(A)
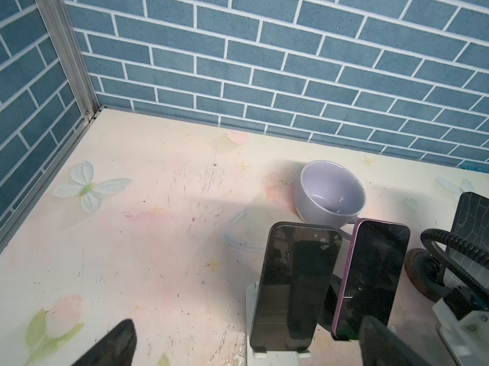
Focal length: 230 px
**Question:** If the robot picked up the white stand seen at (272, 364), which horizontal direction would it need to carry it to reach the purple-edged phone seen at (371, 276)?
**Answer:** right

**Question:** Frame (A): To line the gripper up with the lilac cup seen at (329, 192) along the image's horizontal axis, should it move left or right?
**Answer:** right

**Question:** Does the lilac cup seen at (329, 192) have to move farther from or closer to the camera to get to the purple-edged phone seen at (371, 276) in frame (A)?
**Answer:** closer

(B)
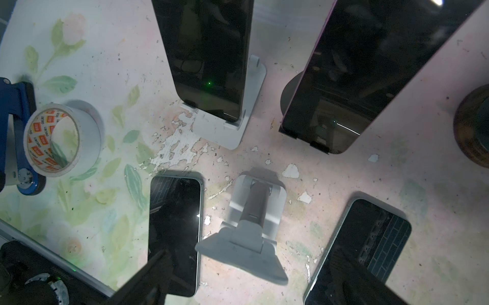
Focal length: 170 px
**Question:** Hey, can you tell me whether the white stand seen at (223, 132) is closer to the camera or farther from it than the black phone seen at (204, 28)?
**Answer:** farther

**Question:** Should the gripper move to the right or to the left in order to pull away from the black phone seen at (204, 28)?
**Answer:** right

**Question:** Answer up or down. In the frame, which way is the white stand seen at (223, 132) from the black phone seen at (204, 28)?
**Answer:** down

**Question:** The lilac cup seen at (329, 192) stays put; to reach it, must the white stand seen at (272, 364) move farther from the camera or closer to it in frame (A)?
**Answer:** farther

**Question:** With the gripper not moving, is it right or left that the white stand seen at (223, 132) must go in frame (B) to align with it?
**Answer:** right

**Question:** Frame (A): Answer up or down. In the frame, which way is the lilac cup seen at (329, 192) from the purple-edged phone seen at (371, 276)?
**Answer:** up

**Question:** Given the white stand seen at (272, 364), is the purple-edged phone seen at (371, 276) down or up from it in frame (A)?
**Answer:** up

